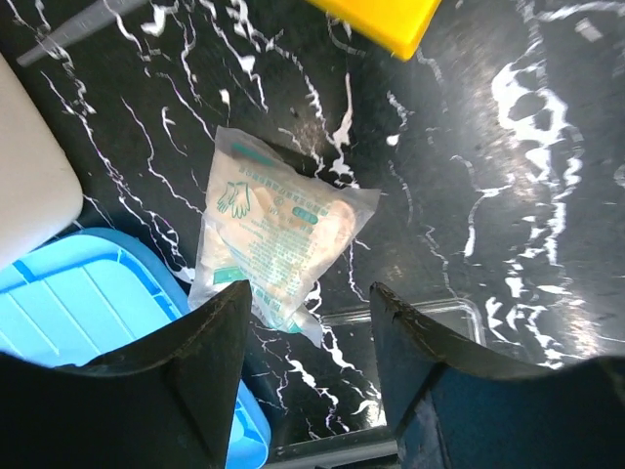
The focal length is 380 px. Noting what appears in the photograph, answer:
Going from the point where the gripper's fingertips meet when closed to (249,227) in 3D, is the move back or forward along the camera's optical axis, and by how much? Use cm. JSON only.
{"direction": "forward", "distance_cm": 4.9}

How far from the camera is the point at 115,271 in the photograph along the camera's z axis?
0.260 meters

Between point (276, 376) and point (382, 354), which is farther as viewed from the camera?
point (276, 376)

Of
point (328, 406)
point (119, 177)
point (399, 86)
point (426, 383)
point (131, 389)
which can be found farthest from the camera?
point (328, 406)

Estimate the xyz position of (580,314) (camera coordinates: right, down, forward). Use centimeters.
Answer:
(15.5, 4.4, 21.9)

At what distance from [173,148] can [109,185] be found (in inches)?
2.15

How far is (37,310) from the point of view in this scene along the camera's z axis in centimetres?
29.5

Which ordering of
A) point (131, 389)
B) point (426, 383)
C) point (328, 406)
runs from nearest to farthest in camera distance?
point (131, 389)
point (426, 383)
point (328, 406)

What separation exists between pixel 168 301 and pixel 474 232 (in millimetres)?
197

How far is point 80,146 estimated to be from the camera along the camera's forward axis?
230 millimetres

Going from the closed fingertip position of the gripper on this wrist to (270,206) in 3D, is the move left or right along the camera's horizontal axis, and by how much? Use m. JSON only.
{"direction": "left", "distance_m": 0.020}

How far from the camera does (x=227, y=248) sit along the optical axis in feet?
0.705

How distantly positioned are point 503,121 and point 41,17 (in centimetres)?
24.2

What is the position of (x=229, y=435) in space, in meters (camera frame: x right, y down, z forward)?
(-0.026, 0.059, 0.114)

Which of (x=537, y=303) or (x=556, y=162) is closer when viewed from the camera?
(x=556, y=162)

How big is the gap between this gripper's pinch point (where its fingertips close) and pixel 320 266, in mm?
49

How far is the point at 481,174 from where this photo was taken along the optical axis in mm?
193

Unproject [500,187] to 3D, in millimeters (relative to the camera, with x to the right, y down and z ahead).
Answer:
(96, -26, 194)

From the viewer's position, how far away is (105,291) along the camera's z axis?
0.271 metres

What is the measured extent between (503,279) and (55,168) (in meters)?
0.270

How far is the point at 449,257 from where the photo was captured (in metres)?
0.218

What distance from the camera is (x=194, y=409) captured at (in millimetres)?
81

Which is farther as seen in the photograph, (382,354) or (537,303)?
(537,303)

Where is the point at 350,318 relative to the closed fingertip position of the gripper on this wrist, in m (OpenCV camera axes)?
(0.026, 0.033, 0.102)

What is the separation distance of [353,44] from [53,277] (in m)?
0.259

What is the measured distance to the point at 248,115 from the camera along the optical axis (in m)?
0.202

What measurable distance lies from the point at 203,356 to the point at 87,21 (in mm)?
199
